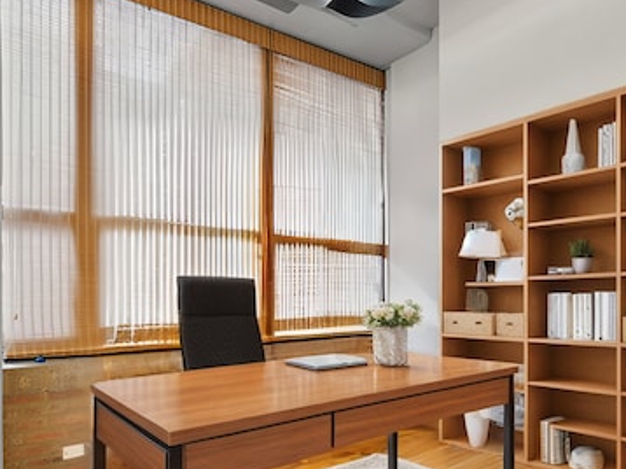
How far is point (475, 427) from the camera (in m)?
3.623
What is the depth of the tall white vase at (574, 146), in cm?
313.7
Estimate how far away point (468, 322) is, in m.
3.605
